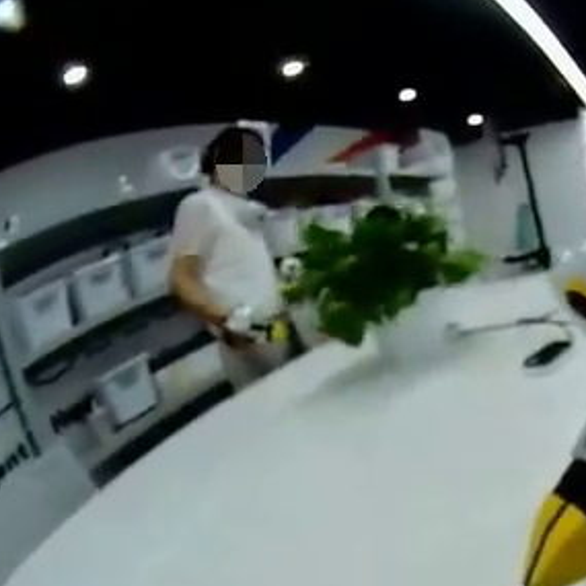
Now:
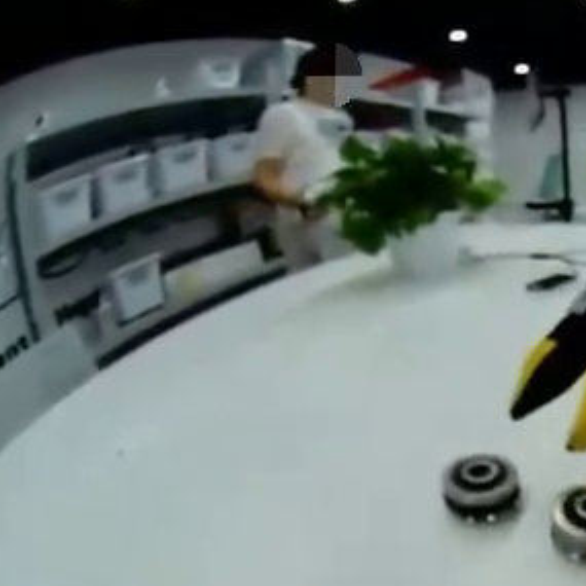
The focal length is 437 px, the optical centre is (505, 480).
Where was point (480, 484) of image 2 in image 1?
out of view
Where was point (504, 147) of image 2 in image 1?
[472, 201]
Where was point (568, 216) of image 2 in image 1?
[548, 263]
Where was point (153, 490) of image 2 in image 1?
out of view
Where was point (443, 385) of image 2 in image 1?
[453, 511]
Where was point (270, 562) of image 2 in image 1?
out of view
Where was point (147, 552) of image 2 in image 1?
out of view
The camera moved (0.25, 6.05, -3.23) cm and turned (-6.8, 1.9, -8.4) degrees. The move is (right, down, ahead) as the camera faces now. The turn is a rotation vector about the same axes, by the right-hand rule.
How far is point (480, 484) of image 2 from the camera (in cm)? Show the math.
Same point in image 1: out of view, so can't triangulate
Depth by eye ≈ 23.3 cm
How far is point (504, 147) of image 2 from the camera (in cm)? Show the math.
Same point in image 1: (472, 201)
Lens distortion: too large to triangulate
Depth by eye ≈ 390.1 cm
